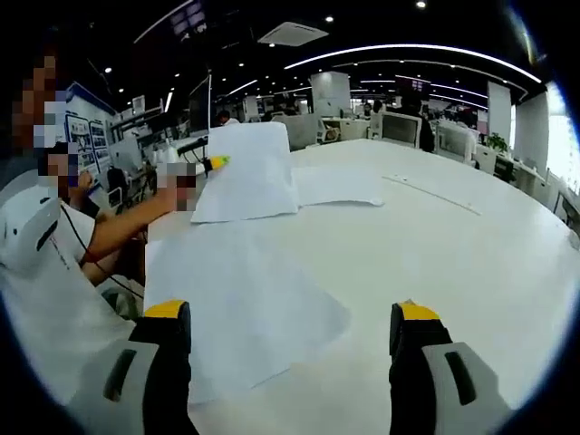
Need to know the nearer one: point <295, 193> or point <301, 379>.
Point <301, 379> is closest.
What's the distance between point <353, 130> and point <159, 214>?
About 3710 millimetres apart.
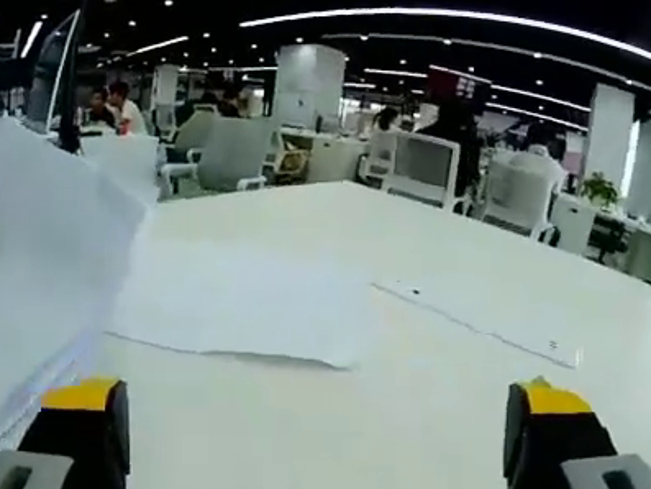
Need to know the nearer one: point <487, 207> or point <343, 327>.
Point <343, 327> is closest.
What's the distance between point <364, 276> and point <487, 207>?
About 2137 millimetres apart.
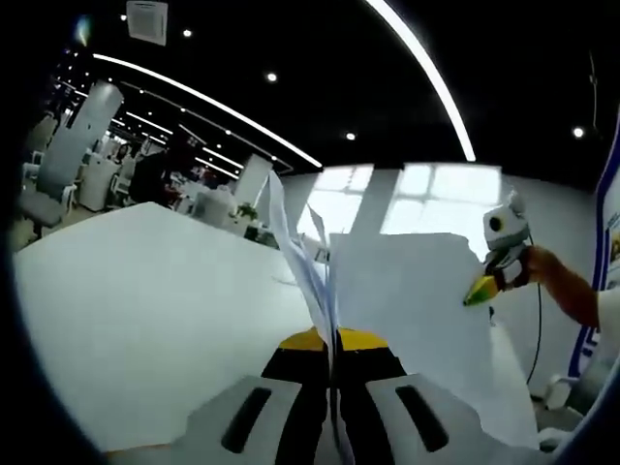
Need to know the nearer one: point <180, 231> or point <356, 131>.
Point <180, 231> is closest.
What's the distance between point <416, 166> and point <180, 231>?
About 3460 millimetres apart.
